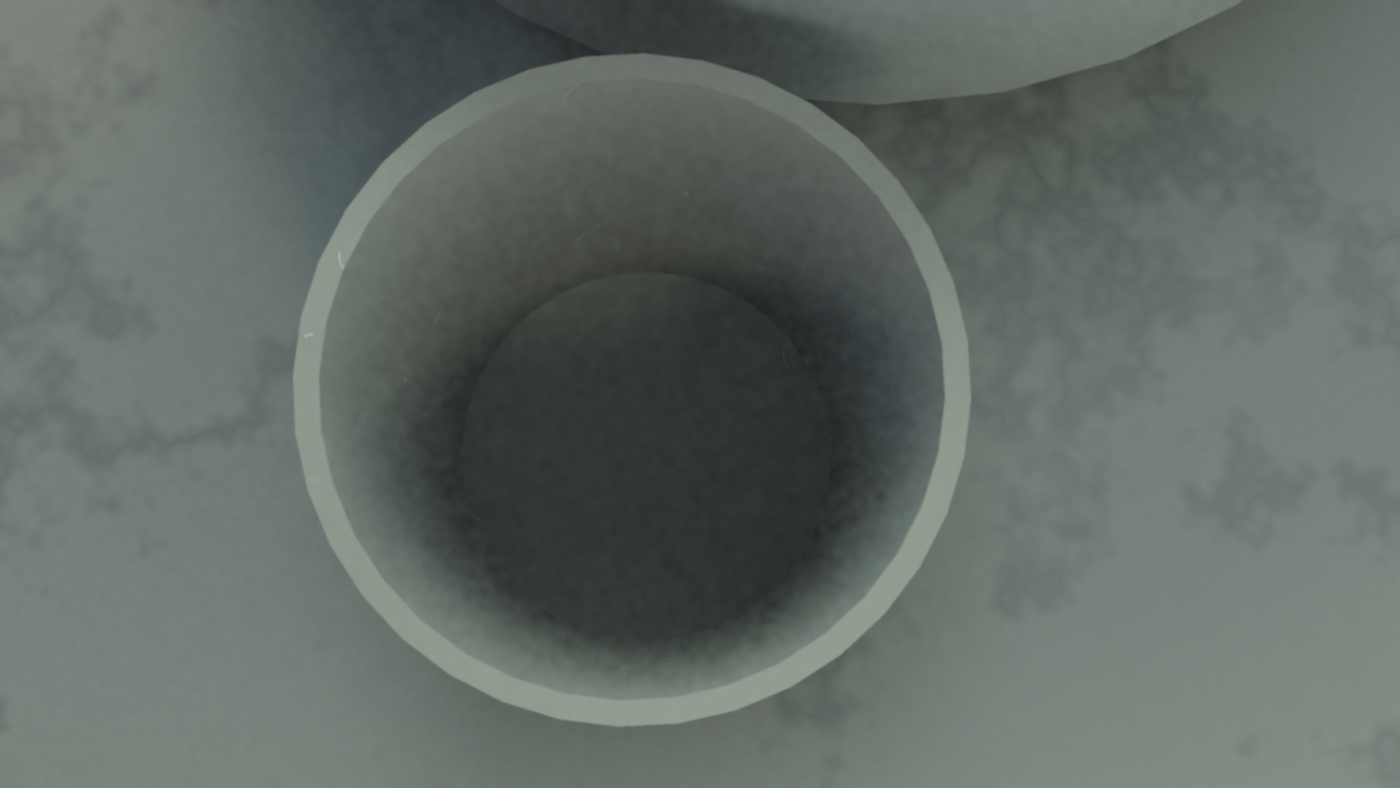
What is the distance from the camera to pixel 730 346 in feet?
1.875

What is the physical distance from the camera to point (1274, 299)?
0.576m

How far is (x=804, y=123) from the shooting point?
0.501 metres

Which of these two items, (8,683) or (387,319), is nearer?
(387,319)

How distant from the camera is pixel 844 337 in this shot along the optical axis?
21.50 inches

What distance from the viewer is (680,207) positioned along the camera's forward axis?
1.790 ft

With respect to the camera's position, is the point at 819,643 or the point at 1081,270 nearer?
the point at 819,643

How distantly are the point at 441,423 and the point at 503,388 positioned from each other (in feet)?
0.052

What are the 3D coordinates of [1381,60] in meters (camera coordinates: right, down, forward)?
(0.092, -0.045, 0.579)

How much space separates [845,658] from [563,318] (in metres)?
0.059

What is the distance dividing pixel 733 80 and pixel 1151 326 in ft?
0.316

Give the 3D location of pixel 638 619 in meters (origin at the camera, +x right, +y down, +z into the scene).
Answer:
(-0.008, 0.030, 0.567)

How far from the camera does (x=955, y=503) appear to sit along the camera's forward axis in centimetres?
57.3

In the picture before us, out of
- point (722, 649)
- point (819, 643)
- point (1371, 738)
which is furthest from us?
point (1371, 738)

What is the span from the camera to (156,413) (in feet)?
1.888

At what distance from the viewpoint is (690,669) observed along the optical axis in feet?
1.708

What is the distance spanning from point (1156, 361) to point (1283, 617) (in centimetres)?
3.8

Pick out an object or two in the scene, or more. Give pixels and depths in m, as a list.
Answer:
- cup (631, 390): 0.571 m
